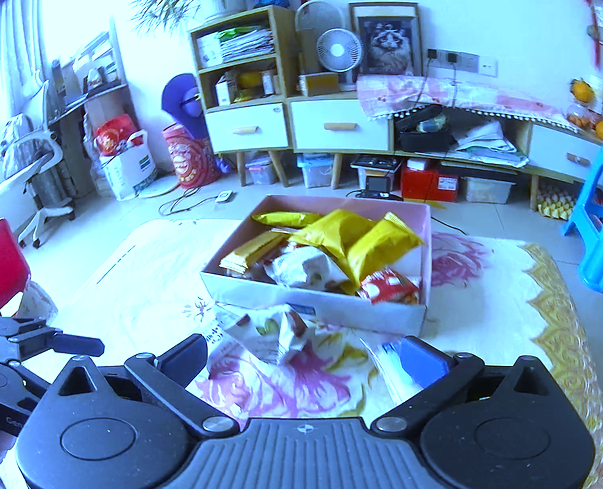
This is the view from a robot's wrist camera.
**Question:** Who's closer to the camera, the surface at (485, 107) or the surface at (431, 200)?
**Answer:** the surface at (485, 107)

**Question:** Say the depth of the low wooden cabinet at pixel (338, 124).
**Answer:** 1.033 m

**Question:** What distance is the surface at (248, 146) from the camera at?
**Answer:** 1.199 m

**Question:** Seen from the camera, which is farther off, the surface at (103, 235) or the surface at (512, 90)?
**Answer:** the surface at (103, 235)

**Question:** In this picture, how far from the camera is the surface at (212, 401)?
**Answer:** 0.245 m

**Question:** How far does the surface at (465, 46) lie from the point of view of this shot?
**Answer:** 0.888 m

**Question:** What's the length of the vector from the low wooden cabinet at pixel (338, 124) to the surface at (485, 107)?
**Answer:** 0.554 m

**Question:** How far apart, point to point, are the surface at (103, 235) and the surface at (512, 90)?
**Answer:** 1.969 m

